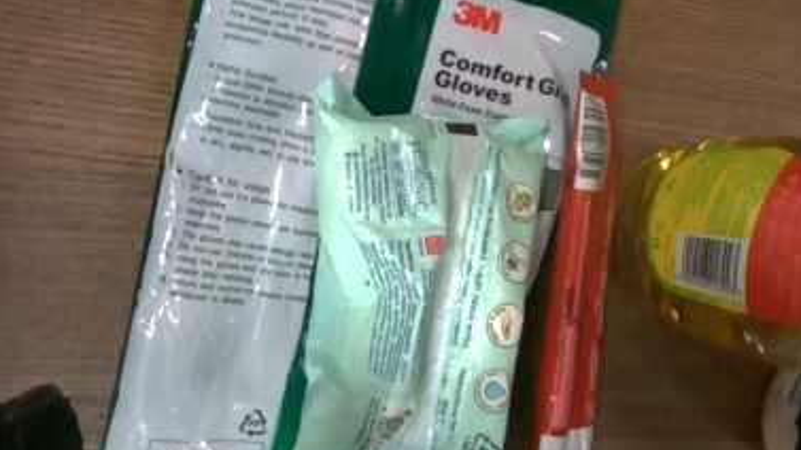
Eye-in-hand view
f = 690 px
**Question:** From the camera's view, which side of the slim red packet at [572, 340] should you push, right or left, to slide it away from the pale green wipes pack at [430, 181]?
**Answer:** left

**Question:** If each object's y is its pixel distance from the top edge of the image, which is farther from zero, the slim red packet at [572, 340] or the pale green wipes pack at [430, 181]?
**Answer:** the slim red packet

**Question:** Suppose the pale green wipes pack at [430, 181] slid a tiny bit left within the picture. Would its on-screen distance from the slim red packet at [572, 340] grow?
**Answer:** yes

